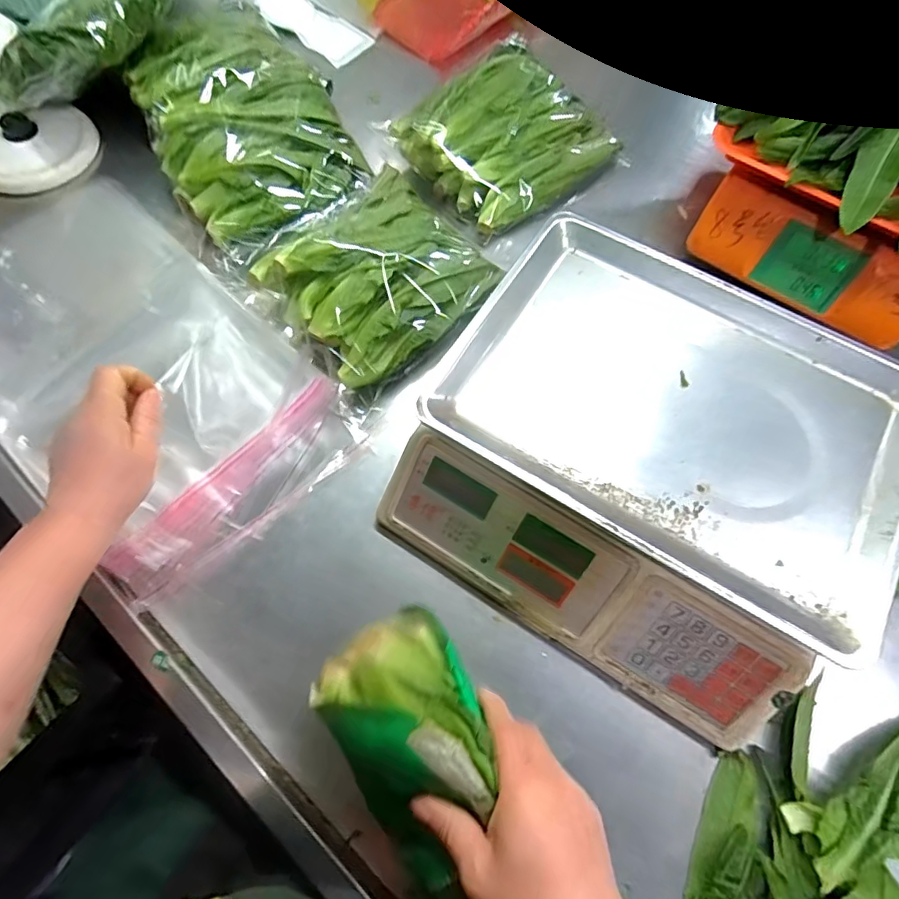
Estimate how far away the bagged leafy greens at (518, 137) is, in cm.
60.7
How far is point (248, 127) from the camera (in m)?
0.575
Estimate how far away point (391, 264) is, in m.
0.487
